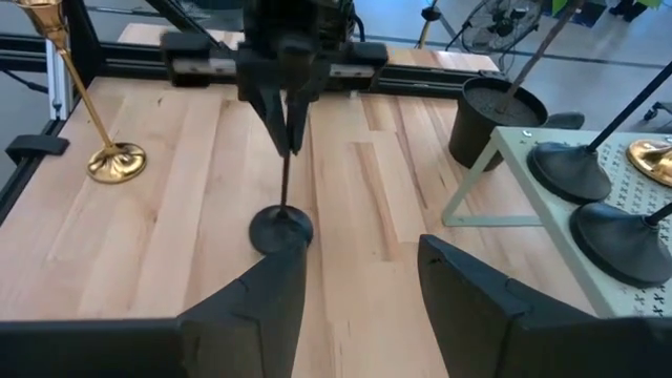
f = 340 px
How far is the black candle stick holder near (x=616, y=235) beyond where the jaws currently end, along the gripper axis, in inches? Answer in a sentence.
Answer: The axial distance from the jaws to the black candle stick holder near (x=616, y=235) is 4.4 inches.
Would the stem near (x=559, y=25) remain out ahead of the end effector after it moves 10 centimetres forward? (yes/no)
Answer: yes
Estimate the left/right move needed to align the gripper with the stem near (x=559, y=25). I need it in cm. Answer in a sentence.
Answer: The arm's lateral step to align the jaws with the stem near (x=559, y=25) is 24.6 centimetres to the right.
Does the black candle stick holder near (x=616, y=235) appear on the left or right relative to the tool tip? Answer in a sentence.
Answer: With the gripper as reference, the black candle stick holder near (x=616, y=235) sits to the right.
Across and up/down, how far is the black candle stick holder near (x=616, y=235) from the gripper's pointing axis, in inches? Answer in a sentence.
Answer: Aligning the claw with the black candle stick holder near (x=616, y=235) in gripper coordinates takes 7.3 inches to the right and 2.2 inches down.
